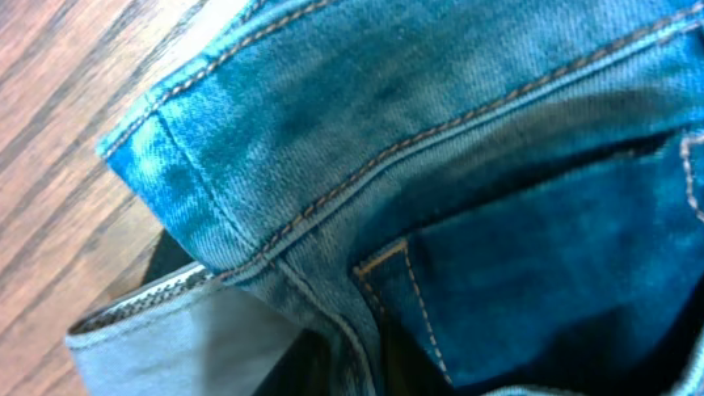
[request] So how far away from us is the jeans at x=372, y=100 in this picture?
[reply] 9.5cm.
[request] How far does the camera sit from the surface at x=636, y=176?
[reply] 9.7cm or so.
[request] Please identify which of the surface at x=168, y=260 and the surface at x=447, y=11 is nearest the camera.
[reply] It's the surface at x=447, y=11.
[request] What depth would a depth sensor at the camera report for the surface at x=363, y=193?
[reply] It's about 9.7cm away.
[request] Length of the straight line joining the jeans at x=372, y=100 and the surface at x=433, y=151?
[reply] It comes to 1.8cm.
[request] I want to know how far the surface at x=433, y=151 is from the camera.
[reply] Looks like 9.8cm.
